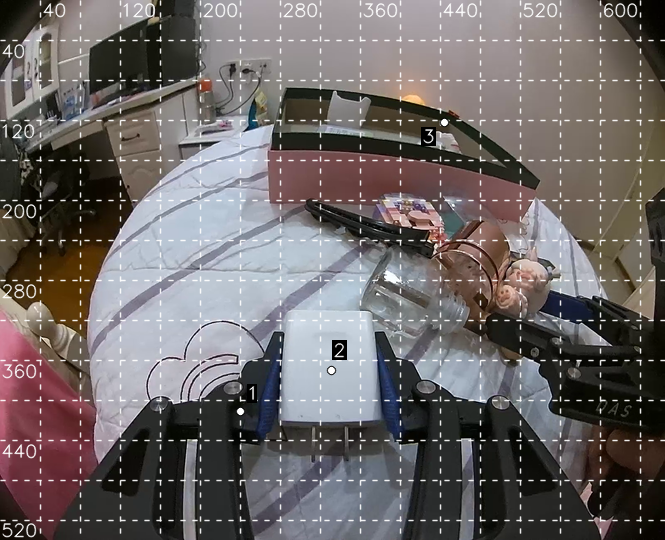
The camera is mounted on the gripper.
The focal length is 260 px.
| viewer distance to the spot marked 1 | 0.068 m |
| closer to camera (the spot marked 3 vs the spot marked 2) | The spot marked 2 |
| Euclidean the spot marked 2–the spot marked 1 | 0.039 m |
